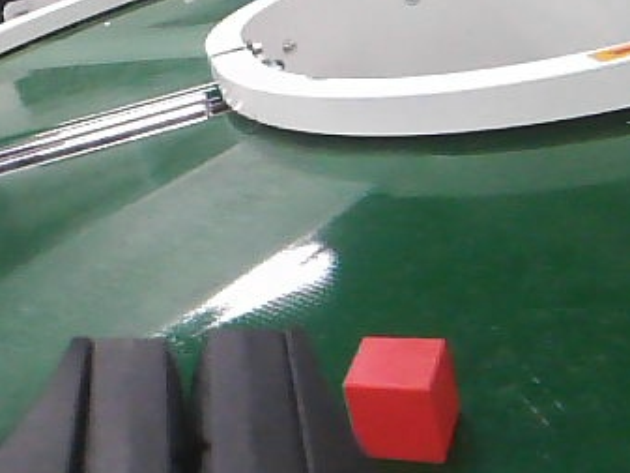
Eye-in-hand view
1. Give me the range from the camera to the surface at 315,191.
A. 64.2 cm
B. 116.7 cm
A
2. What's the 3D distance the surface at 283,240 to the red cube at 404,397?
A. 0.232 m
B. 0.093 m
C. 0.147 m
A
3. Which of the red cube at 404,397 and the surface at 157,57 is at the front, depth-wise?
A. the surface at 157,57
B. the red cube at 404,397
B
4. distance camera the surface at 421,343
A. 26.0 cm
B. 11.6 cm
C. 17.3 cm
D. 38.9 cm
D
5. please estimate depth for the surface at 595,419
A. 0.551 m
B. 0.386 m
B
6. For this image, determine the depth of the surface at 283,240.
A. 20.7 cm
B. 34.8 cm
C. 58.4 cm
C
